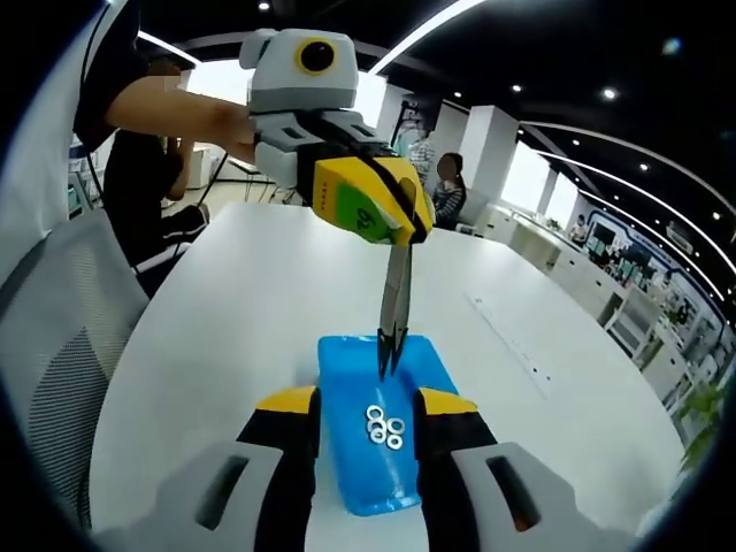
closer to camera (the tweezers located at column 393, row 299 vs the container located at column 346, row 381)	the tweezers
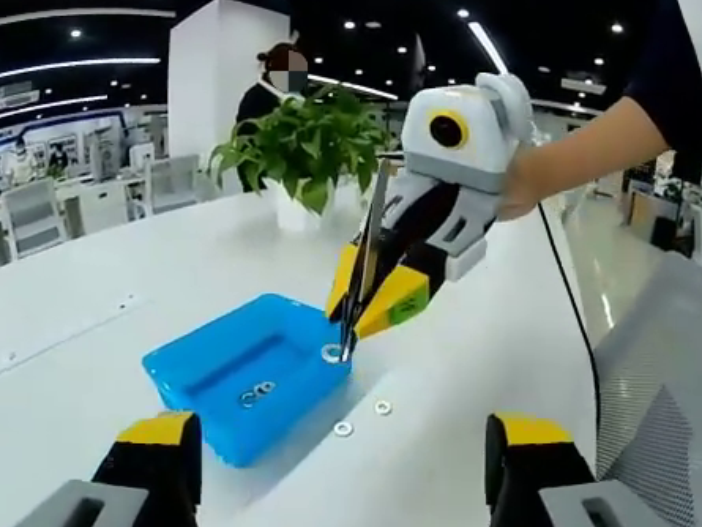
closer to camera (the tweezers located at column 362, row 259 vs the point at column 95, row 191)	the tweezers located at column 362, row 259
